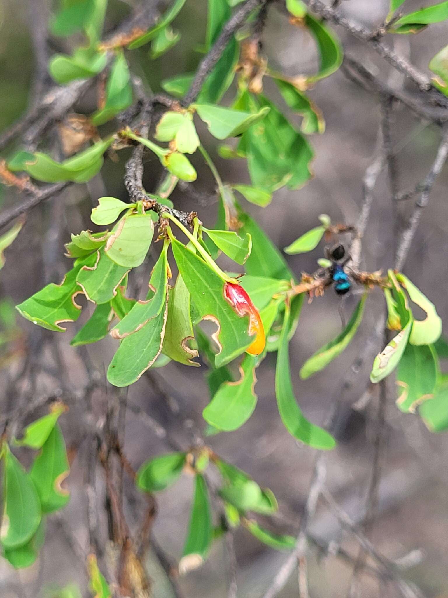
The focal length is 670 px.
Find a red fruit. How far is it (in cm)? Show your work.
Pixel: (246, 310)
Edge pixels: (232, 282), (262, 350)
Size in the image = √((262 - 232)² + (350 - 282)²) = 74 px
Physical size ≈ 1.4 cm
Distance from the camera = focal length × physical size / size in the image = 670 × 1.4 / 74 = 12.7 cm
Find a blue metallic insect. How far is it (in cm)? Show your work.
Pixel: (339, 270)
Edge pixels: (336, 247), (342, 294)
Size in the image = √((342 - 336)² + (294 - 247)²) = 47 px
Physical size ≈ 1.1 cm
Distance from the camera = focal length × physical size / size in the image = 670 × 1.1 / 47 = 15.7 cm
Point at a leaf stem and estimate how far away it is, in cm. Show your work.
Pixel: (198, 247)
Edge pixels: (165, 212), (230, 281)
Size in the image = √((230 - 165)² + (281 - 212)²) = 95 px
Physical size ≈ 1.8 cm
Distance from the camera = focal length × physical size / size in the image = 670 × 1.8 / 95 = 12.7 cm
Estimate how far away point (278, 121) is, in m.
0.195
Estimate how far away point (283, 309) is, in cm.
16.7
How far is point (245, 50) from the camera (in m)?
0.200
